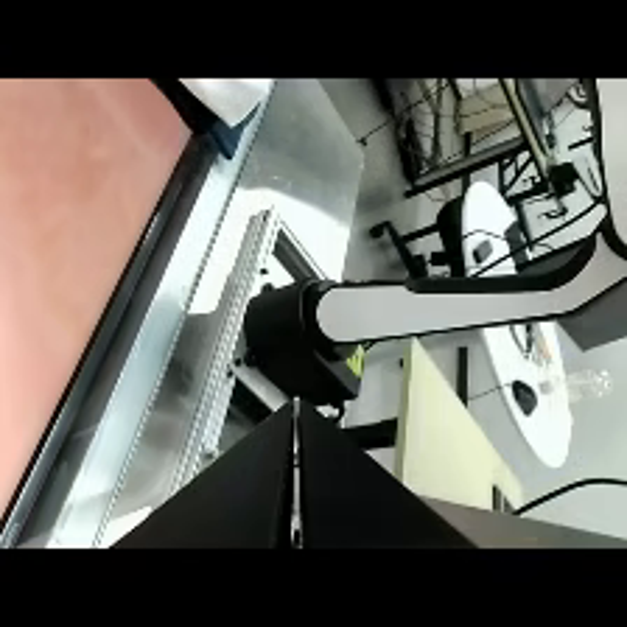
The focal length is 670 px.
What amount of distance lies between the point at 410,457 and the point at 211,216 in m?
0.426

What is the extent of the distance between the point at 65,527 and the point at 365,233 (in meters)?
2.469

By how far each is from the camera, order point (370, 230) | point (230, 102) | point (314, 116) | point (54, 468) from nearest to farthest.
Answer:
point (54, 468) < point (230, 102) < point (314, 116) < point (370, 230)

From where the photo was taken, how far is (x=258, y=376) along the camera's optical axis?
0.698 metres

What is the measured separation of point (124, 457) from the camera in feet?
1.786

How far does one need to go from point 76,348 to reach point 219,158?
0.317 m

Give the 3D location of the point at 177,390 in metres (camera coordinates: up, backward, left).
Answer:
(-0.062, -0.624, 0.106)

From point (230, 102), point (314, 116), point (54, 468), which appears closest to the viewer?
point (54, 468)

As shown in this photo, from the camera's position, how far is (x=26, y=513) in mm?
481

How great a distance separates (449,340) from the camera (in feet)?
6.650

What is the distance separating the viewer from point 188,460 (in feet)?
1.950

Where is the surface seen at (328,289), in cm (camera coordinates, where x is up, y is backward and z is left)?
(3.3, -64.9, -3.5)

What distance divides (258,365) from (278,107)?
1.331 feet

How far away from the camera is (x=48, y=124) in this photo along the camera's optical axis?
0.568 metres

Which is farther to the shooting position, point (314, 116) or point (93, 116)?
point (314, 116)

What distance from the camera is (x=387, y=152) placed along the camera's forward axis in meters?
3.306

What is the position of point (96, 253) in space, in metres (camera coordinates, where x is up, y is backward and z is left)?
(0.062, -0.587, 0.171)

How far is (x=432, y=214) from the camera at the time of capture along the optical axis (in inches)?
143.97

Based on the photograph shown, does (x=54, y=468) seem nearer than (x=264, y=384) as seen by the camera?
Yes

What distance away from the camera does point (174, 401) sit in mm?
616

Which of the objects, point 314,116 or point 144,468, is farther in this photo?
point 314,116

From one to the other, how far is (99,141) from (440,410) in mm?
667

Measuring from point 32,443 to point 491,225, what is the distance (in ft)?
5.055
